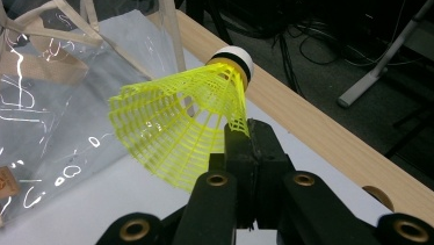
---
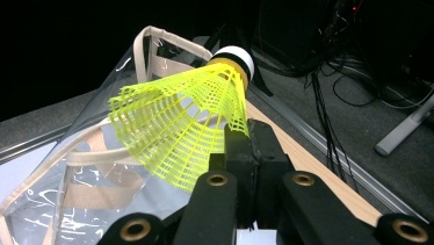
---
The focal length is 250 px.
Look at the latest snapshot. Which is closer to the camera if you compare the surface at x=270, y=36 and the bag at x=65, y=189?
the bag at x=65, y=189
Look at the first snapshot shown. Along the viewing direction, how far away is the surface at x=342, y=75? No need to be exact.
1.5 m
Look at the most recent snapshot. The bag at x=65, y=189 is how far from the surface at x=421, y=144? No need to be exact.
1.6 m
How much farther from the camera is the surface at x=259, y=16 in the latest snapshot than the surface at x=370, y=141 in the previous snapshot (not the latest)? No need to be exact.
0.2 m
